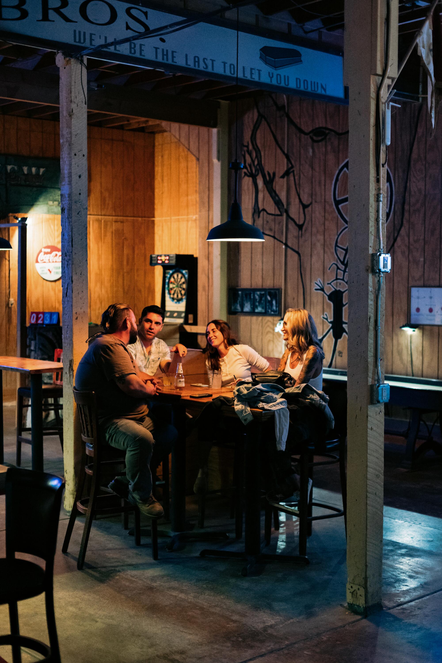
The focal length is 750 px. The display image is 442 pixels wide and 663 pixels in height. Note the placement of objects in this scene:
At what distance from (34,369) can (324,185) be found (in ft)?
13.3

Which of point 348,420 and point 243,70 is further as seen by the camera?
point 243,70

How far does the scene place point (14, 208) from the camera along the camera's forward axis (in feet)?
32.3

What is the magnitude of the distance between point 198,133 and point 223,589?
6.96 meters

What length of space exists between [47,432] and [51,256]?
4.08 metres

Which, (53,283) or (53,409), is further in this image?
(53,283)

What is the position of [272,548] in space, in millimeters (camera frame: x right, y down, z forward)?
(322, 1345, 4637)

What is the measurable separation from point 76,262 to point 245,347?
137 cm

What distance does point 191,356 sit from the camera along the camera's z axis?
5941 millimetres

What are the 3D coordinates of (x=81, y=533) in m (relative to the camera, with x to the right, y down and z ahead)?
(-0.92, 1.32, 4.89)

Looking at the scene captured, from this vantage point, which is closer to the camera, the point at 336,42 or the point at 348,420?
the point at 348,420

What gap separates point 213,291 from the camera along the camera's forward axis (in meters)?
9.55

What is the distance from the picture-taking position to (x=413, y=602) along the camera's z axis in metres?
3.83

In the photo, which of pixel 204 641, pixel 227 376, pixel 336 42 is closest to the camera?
pixel 204 641

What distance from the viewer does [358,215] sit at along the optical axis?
3.68 meters

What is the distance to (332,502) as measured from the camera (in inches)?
219

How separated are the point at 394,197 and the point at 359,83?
4.03 m

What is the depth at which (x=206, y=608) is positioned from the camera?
3.72 m

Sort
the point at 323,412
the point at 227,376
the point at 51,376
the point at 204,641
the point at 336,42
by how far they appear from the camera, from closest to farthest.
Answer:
the point at 204,641, the point at 323,412, the point at 227,376, the point at 336,42, the point at 51,376

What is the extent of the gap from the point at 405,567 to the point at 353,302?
168 centimetres

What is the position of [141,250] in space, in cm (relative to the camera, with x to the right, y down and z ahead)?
(-118, -120, 1108)

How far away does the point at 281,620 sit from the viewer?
358 centimetres

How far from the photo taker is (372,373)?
3.68 meters
